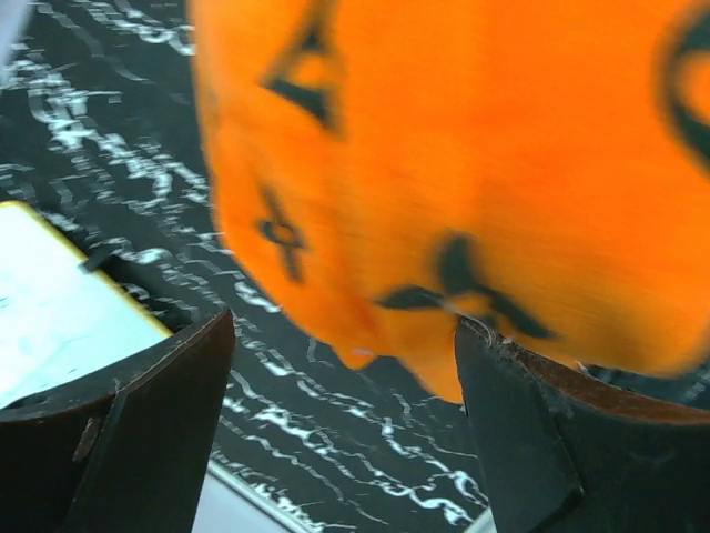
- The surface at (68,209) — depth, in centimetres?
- 47.4 centimetres
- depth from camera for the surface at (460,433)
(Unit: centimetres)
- 47.5 centimetres
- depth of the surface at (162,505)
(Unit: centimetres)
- 9.4 centimetres
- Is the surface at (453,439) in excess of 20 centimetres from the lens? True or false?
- true
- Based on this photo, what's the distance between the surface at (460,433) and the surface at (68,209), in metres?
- 0.497 metres
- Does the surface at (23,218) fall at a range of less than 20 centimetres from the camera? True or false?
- false
